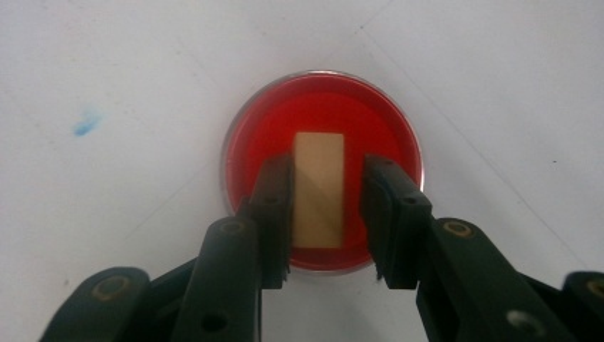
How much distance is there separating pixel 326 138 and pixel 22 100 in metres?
0.129

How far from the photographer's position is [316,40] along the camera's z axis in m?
0.139

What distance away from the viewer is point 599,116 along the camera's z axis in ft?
0.486

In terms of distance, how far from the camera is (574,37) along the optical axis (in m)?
0.150

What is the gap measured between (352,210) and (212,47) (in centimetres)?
9.3

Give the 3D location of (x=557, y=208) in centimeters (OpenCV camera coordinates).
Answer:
(12.0, 1.8, 14.3)

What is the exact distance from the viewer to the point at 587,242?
0.143 m

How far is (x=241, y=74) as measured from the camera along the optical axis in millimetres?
136

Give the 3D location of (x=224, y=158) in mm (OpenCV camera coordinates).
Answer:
(-33, -5, 132)

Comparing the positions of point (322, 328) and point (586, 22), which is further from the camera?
point (586, 22)

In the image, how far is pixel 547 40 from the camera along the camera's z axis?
14.9 cm

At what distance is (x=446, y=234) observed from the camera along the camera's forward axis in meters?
0.067

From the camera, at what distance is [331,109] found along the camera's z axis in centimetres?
12.5

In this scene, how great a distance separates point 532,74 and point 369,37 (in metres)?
0.081

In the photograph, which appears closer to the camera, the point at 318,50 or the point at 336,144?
the point at 336,144

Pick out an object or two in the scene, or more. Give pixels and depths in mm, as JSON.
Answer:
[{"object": "tan rectangular wooden block", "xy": [319, 188], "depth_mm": 96}]

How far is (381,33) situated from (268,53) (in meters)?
0.053
